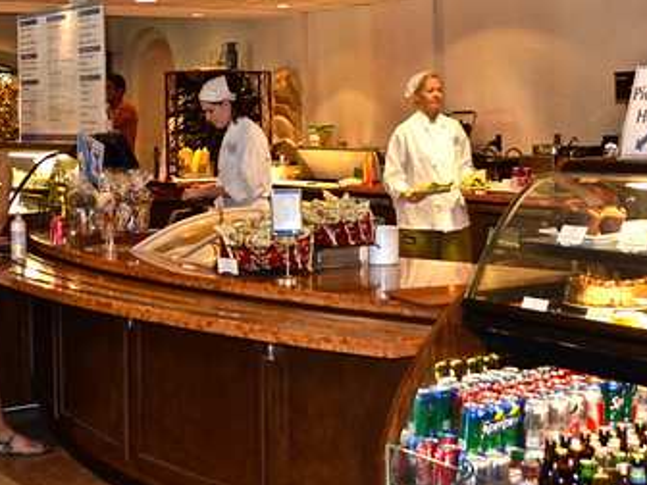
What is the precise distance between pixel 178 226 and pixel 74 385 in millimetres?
834

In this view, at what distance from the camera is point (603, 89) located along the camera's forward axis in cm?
1089

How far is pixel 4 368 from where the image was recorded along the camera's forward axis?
6.60 m

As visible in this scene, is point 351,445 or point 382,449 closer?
point 382,449

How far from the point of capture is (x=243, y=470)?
4.60 metres

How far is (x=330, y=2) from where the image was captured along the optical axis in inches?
497

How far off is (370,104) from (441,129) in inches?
180

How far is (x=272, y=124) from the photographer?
14001 millimetres

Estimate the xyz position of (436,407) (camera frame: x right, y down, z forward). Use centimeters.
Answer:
(27, 39, 316)

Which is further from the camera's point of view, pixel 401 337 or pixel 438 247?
pixel 438 247

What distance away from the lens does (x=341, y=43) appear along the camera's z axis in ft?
43.9

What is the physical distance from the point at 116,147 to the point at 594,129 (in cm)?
544

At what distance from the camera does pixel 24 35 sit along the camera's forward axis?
8.51m

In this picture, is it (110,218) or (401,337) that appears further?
(110,218)

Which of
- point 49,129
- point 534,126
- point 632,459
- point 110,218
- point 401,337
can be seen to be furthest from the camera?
point 534,126

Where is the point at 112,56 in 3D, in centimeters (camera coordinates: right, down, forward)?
(-272, -240, 1664)

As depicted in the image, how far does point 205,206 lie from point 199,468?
201 inches

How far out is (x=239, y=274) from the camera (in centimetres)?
493

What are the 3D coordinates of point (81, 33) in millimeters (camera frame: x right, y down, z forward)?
(-1449, -1256, 7724)

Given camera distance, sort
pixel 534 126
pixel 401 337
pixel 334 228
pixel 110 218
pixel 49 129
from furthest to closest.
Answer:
1. pixel 534 126
2. pixel 49 129
3. pixel 110 218
4. pixel 334 228
5. pixel 401 337

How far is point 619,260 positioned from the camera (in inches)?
121

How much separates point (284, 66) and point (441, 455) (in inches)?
452

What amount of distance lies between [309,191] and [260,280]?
6.78m
